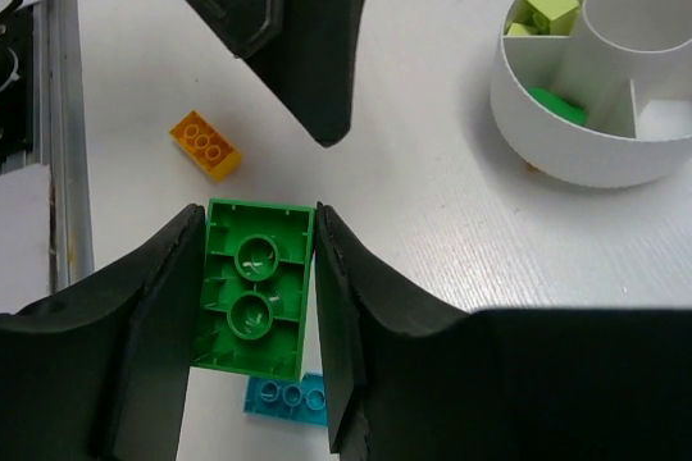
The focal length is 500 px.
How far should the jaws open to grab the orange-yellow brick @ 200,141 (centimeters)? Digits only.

3.2

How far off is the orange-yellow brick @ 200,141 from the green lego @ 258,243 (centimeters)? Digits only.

31.2

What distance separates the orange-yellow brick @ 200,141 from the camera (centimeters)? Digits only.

44.6

